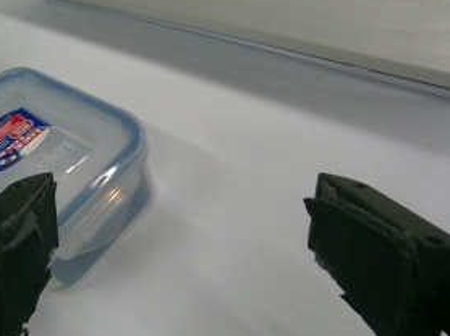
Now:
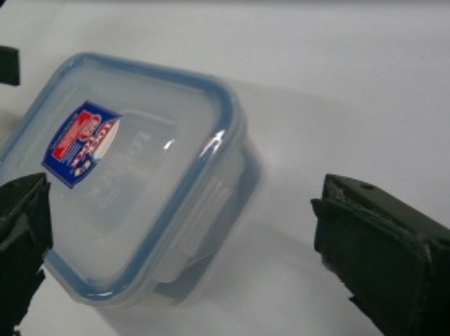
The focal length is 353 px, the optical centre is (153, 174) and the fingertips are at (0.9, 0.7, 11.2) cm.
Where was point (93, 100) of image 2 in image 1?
[27, 108]
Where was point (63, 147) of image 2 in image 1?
out of view
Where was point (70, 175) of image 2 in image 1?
out of view
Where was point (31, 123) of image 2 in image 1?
out of view
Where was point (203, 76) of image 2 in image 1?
[122, 111]
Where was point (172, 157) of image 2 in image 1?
[86, 165]
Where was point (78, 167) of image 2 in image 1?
[4, 158]
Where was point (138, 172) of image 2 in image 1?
[56, 171]
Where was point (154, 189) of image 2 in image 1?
[67, 187]
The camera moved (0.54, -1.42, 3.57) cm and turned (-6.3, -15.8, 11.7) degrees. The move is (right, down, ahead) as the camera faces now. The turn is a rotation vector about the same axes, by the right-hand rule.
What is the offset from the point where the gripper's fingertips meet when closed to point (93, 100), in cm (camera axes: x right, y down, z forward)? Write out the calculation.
In image 1: (27, 108)
Lens distortion: small
Corrected for the turn = (27, 108) rotated by (6.3, 15.8, -11.7) degrees = (113, 89)
Parallax in x = 113 - 93 = 20 px
Pixels from centre = 113 - 153 = -40 px
Depth = (focal length · move right - pixels from centre · move ahead) / parallax = (353 · 0.54 - (-40) · 3.57) / 20 = (190.62 - (-142.8)) / 20 = 333.42 / 20 = 16.7 cm
Right of the camera = (x - centre x) · depth / focal length = (93 - 153) · 16.7 / 353 = -2.8 cm
Down from the camera = (y - centre y) · depth / focal length = (100 - 174) · 16.7 / 353 = -3.5 cm
From the fingertips = (right, down, depth) - fingertips = (-2.8, -3.5, 16.7) - (0.9, 0.7, 11.2) = (-3.7, -4.2, 5.5) cm
Between the fingers? no
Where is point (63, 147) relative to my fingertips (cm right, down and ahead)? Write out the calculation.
In image 1: out of view, so can't triangulate
Estimated depth ≈ 15.9 cm
Right of the camera = (x - centre x) · depth / focal length = (63 - 153) · 15.9 / 353 = -4.1 cm
Down from the camera = (y - centre y) · depth / focal length = (147 - 174) · 15.9 / 353 = -1.2 cm
From the fingertips = (right, down, depth) - fingertips = (-4.1, -1.2, 15.9) - (0.9, 0.7, 11.2) = (-5.0, -1.9, 4.7) cm
Between the fingers? no
